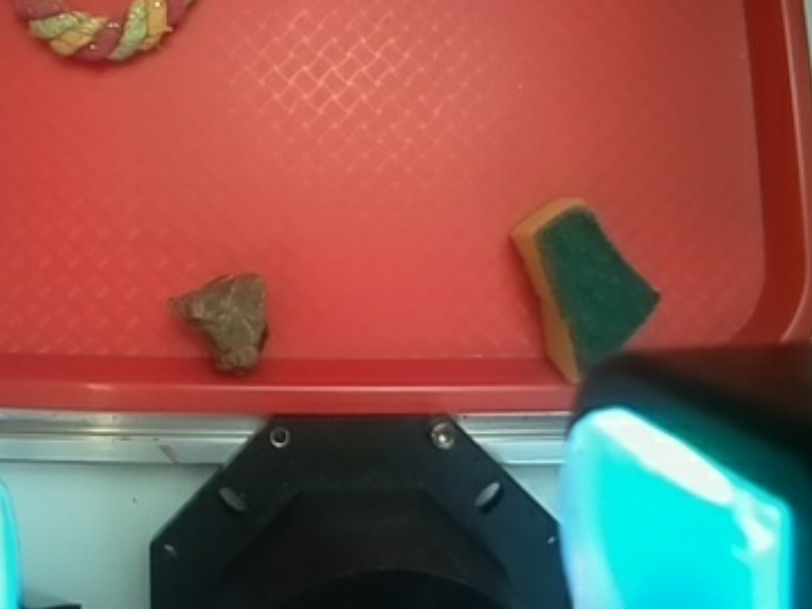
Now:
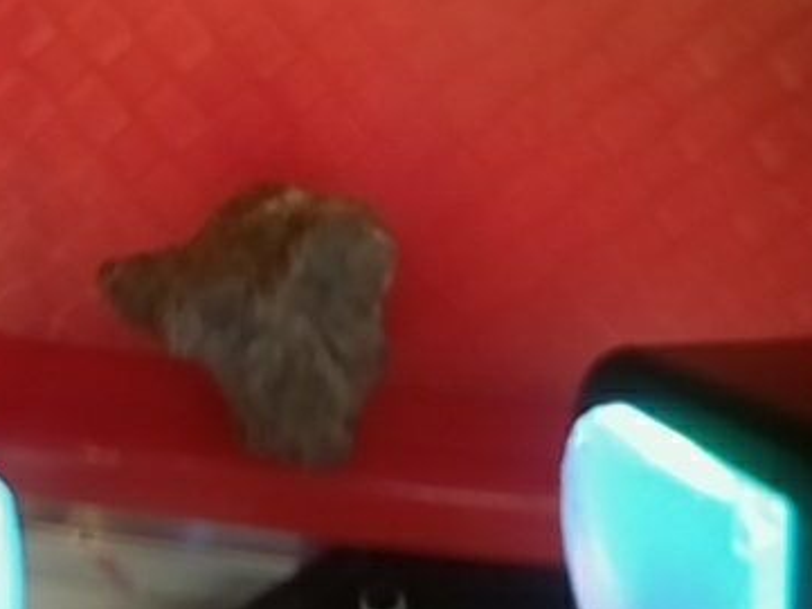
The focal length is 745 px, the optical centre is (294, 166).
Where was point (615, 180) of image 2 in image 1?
[348, 264]
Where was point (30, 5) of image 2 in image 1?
[131, 221]
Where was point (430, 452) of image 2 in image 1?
[292, 373]
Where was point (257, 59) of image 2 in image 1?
[215, 233]
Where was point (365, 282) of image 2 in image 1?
[256, 295]
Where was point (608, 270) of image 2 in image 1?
[353, 299]
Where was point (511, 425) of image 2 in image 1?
[325, 365]
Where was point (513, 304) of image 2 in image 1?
[320, 317]
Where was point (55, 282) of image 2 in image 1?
[140, 328]
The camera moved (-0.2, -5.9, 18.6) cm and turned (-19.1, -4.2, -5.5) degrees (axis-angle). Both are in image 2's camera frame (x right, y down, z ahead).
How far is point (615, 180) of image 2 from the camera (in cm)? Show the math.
Match in image 1: (348, 264)
Lens distortion: small
Corrected for the turn = (348, 264) rotated by (19.1, 4.2, 5.5) degrees = (407, 21)
Parallax in x = 407 - 615 = -208 px
Pixels from centre = 407 - 294 = 113 px
Depth = (focal length * move right - pixels from centre * move ahead) / parallax = (745 * (-0.2) - 113 * 18.6) / (-208) = (-149 - 2101.8) / (-208) = -2250.8 / (-208) = 10.8 cm
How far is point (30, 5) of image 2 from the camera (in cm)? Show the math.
Match in image 1: (131, 221)
Lens distortion: small
Corrected for the turn = (131, 221) rotated by (19.1, 4.2, 5.5) degrees = (191, -45)
Parallax in x = 191 - 30 = 161 px
Pixels from centre = 191 - 294 = -103 px
Depth = (focal length * move right - pixels from centre * move ahead) / parallax = (745 * (-0.2) - (-103) * 18.6) / 161 = (-149 - (-1915.8)) / 161 = 1766.8 / 161 = 11.0 cm
